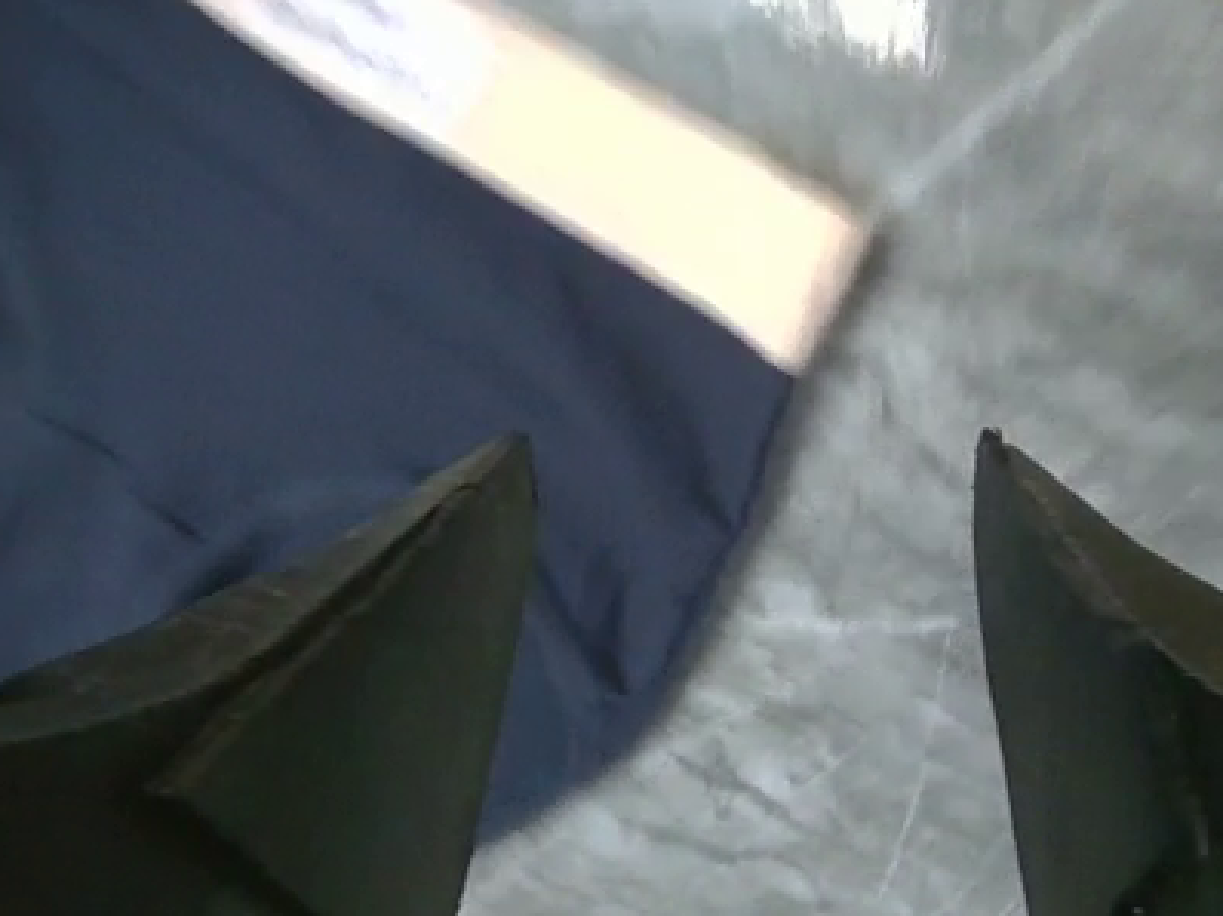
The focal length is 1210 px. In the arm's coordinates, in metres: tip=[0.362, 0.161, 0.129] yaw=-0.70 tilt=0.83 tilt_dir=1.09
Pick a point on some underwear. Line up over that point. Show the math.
Underwear: pixel (241, 296)
Where the gripper would land: (905, 365)
Error right in the image ≈ -0.165 m
Error up in the image ≈ 0.014 m
Image right, in the arm's axes = (cos(yaw), sin(yaw)) = (cos(-0.70), sin(-0.70)) = (0.765, -0.644)
Image up, in the arm's axes = (-sin(yaw), cos(yaw)) = (0.644, 0.765)
Move = error right × image right + error up × image up = -0.165 × (0.765, -0.644) + 0.014 × (0.644, 0.765) = (-0.117, 0.117) m
Target = tip + move = (0.362, 0.161) + (-0.117, 0.117) = (0.245, 0.278) m
Length of the move = √((-0.117)² + 0.117²) = 0.165 m
Already lined up (within 0.02 m)? 0.165 ≥ 0.02, so no
